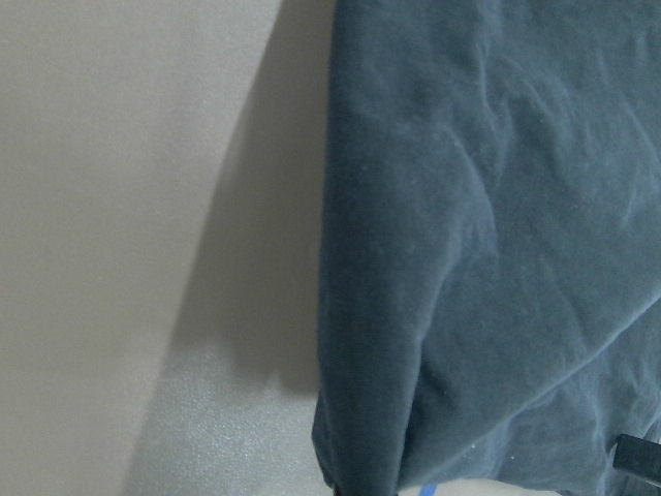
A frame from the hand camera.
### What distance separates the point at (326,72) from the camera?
162 millimetres.

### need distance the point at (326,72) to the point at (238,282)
It's about 77 millimetres.

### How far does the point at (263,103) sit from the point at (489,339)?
It comes to 131 millimetres.

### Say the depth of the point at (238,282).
I'd say 164 millimetres.

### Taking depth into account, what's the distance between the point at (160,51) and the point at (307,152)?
That's roughly 55 millimetres.

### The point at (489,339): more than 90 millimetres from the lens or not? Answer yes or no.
Yes

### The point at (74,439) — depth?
Roughly 149 millimetres.

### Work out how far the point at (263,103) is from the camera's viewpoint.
Estimated at 155 millimetres.

